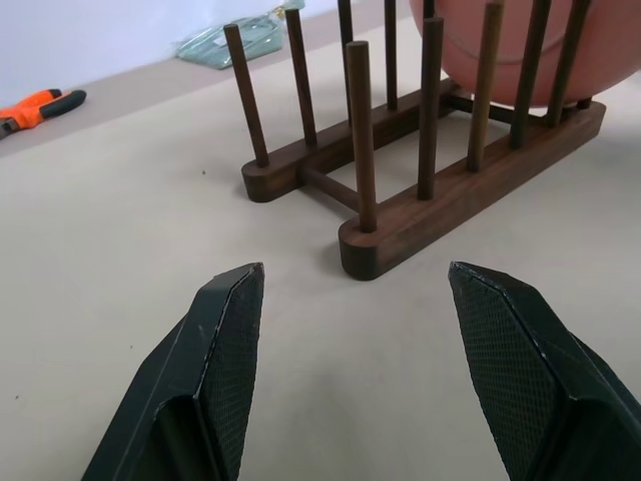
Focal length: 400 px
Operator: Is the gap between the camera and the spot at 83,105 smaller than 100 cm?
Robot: yep
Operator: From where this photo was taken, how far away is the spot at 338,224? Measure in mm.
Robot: approx. 220 mm
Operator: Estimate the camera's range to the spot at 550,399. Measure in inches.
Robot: approx. 2.4 in
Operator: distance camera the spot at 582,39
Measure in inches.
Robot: approx. 8.3 in
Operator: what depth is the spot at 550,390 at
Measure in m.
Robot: approx. 0.061 m
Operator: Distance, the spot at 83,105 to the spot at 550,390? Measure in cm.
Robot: approx. 54.3 cm
